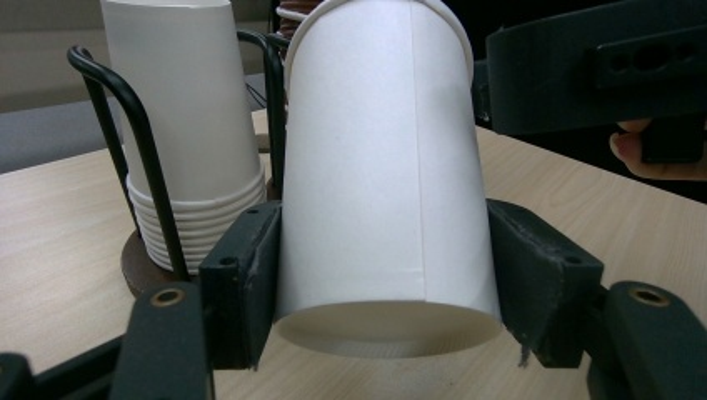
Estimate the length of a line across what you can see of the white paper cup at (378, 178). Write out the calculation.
Actual size ≈ 4.8 cm
Endpoints: (285, 178), (481, 178)
Size in pixels = 481 - 285 = 196 px
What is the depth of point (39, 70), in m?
1.162
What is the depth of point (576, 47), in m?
0.072
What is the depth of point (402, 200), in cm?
7.6
